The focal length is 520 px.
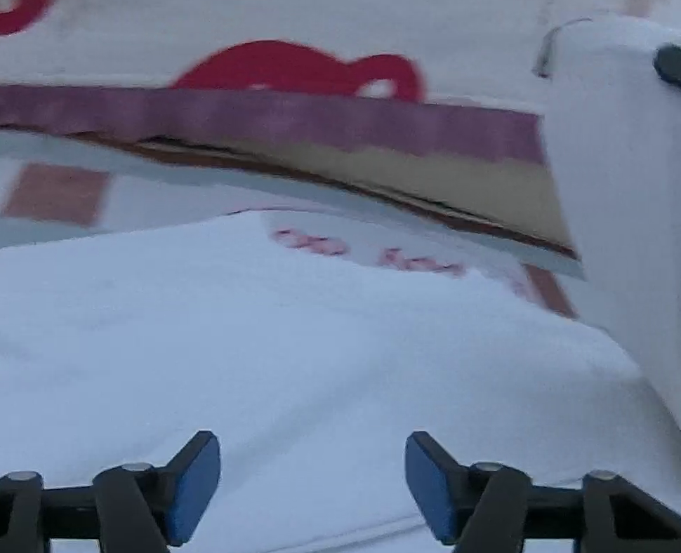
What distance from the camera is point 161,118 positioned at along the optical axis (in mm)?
389

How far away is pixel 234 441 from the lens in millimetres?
235

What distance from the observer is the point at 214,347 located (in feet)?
0.90

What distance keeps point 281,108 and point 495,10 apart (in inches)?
7.47

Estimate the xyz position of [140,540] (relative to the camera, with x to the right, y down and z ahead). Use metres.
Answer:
(-0.030, 0.039, 0.068)

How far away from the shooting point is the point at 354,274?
1.193 ft

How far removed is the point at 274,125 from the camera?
40.9 centimetres

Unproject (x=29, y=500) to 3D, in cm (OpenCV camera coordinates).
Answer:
(-5.5, 3.9, 7.5)

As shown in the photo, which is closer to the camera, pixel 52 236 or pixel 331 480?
pixel 331 480

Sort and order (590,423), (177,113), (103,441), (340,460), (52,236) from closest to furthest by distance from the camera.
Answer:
(103,441), (340,460), (52,236), (590,423), (177,113)

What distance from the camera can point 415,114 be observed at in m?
0.42

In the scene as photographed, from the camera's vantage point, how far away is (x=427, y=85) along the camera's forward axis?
407mm

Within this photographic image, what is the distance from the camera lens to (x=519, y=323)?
390mm

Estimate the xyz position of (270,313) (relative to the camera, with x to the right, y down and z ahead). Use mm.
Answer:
(-41, 21, 308)

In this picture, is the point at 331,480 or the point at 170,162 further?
the point at 170,162

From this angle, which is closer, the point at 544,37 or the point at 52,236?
the point at 52,236

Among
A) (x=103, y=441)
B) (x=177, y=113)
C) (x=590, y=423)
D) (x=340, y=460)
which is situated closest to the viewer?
(x=103, y=441)

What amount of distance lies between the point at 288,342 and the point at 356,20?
0.802 feet

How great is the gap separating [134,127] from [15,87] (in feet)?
0.35

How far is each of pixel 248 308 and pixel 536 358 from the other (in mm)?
212

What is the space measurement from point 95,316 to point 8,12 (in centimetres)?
25.9

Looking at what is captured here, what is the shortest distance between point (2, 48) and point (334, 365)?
34.5 cm

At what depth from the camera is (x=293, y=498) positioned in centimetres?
22.6
